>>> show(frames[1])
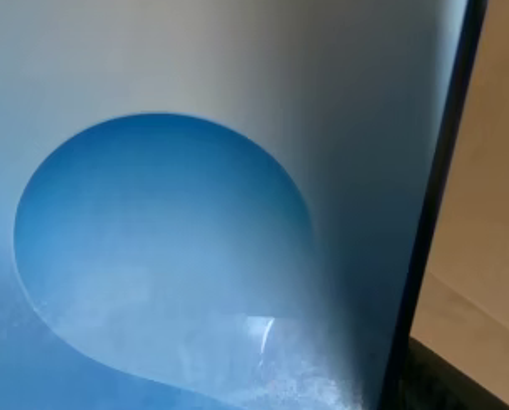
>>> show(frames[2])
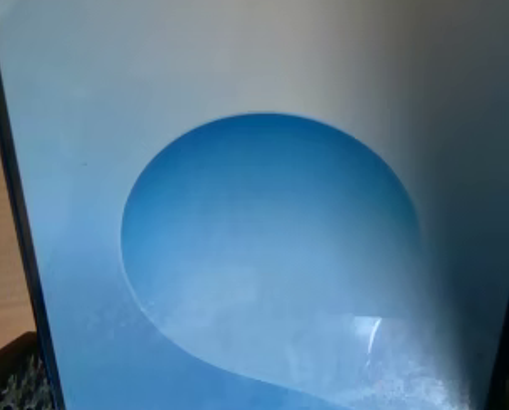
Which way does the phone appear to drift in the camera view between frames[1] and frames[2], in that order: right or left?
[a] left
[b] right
[b] right
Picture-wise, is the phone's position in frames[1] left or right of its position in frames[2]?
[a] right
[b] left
[b] left
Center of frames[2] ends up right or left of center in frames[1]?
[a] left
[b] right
[a] left
